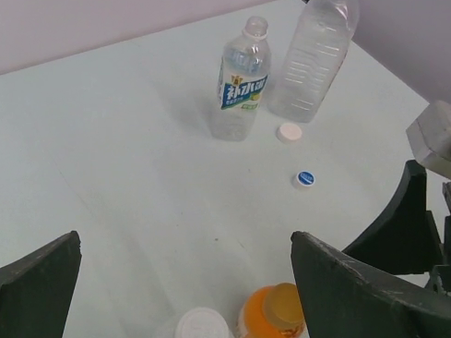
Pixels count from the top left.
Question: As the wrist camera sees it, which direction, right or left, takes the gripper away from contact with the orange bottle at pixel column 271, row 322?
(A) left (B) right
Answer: A

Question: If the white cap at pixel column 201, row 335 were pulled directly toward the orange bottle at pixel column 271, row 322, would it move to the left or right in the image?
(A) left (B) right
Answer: B

